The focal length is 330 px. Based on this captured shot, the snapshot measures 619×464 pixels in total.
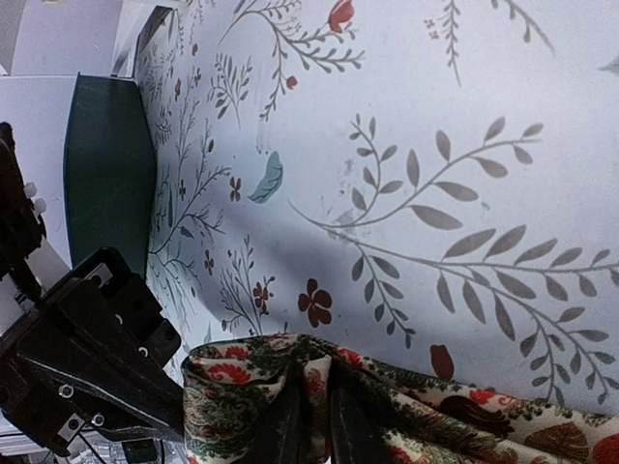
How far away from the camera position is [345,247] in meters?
0.094

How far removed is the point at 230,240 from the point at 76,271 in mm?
82

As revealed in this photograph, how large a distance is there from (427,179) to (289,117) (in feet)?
0.193

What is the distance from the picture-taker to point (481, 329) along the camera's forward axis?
63mm

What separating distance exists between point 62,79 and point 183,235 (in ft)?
1.786

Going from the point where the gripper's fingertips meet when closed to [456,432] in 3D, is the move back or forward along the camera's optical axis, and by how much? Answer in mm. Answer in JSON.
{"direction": "back", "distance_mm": 36}

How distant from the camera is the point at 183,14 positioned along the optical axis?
21.5 cm

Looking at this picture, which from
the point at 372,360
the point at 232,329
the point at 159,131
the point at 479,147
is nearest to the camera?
the point at 479,147

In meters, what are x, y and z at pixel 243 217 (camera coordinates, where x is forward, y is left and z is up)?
(0.143, 0.030, 0.005)

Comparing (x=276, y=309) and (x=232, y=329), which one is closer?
(x=276, y=309)

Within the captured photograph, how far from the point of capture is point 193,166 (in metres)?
0.191

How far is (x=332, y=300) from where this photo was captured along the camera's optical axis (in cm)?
10.0

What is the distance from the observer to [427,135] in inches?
2.77

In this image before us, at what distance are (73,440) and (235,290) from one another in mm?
121

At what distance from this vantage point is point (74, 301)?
0.357 ft

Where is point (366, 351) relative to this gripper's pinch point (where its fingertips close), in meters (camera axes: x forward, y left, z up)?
(-0.003, -0.014, 0.017)

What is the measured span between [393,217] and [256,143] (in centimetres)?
7.2

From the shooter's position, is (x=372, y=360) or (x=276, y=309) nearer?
(x=372, y=360)

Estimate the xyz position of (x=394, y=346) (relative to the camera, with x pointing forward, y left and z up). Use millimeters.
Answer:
(82, -22, -31)

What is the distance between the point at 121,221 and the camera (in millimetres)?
275

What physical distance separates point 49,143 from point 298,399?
26.08 inches

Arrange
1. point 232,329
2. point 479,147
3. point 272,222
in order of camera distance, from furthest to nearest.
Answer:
point 232,329
point 272,222
point 479,147

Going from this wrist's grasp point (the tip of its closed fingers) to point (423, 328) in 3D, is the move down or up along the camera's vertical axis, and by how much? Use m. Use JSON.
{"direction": "up", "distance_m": 0.028}

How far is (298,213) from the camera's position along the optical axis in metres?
0.111

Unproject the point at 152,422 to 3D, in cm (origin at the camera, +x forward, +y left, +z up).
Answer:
(8.4, 5.0, -6.1)

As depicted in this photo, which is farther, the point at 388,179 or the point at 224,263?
the point at 224,263

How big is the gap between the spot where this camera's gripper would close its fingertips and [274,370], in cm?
2.0
